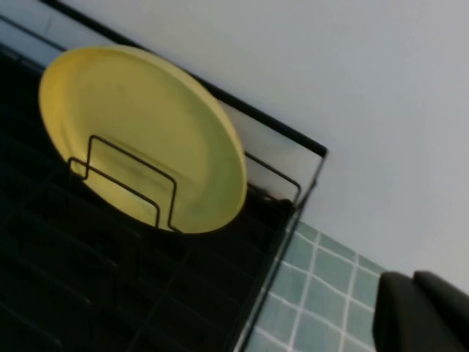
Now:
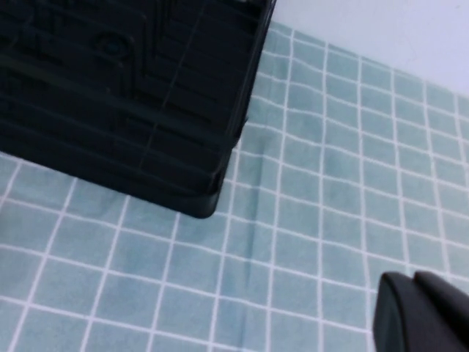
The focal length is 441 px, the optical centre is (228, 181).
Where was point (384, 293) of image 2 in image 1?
on the gripper
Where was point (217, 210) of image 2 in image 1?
out of view
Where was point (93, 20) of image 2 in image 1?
[81, 222]
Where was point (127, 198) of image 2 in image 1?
out of view
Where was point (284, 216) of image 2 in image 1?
out of view
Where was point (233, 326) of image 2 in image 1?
out of view
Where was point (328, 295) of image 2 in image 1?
out of view
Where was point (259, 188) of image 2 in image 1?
out of view
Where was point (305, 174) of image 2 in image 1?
out of view
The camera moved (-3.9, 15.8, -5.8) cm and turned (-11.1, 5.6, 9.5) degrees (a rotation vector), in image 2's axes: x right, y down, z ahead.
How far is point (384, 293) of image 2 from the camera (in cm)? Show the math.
In image 1: it moves with the camera, so can't triangulate
Depth ~ 10.8 cm
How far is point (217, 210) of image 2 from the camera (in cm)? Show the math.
In image 1: out of view, so can't triangulate
Depth ~ 43.3 cm
